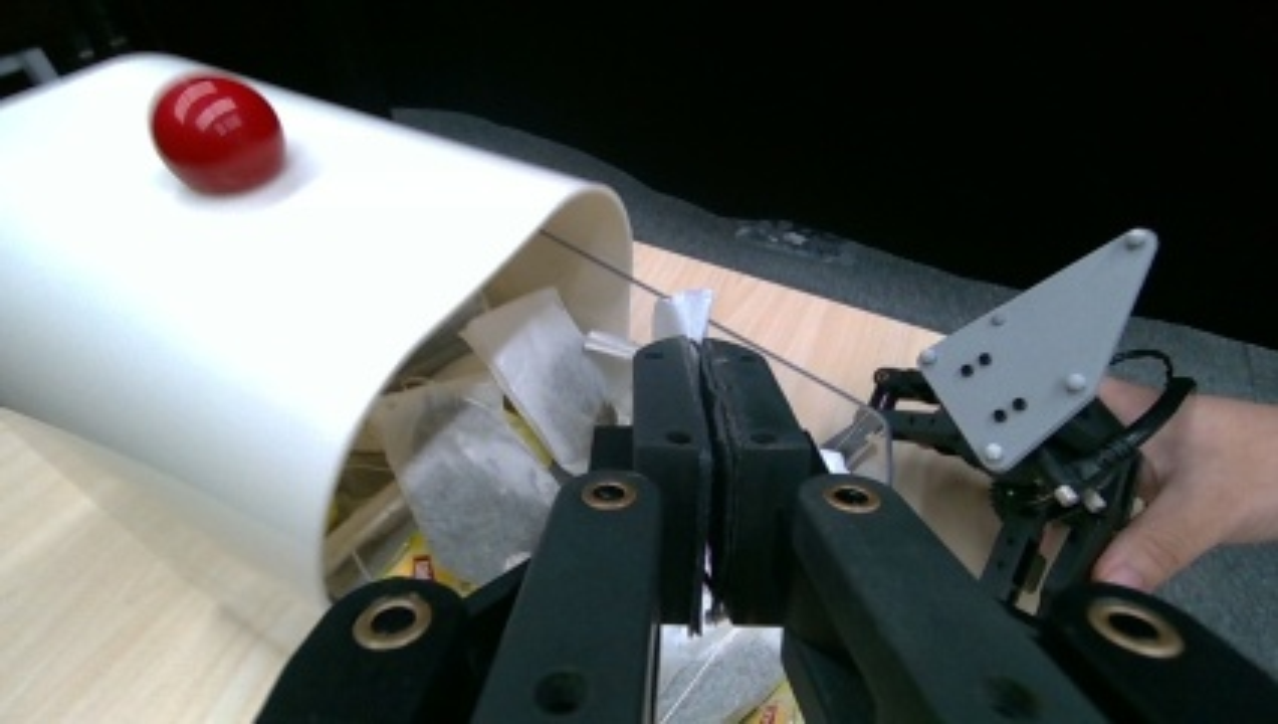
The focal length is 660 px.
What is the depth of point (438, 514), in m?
0.166
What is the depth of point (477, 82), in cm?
162.6
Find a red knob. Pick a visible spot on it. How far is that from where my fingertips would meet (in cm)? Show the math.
Where the fingertips would meet: at (695, 405), depth ≈ 11.4 cm
Red knob: at (215, 122), depth ≈ 14.0 cm
Ahead = object depth - fingertip depth = 14.0 - 11.4 = 2.6 cm
Right of the fingertips ≈ -10.1 cm
Down from the fingertips ≈ -5.9 cm
Straight-line distance = sqrt(ahead^2 + right^2 + down^2) = sqrt(2.6^2 + (-10.1)^2 + (-5.9)^2) = 12.0 cm
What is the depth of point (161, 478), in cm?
14.2
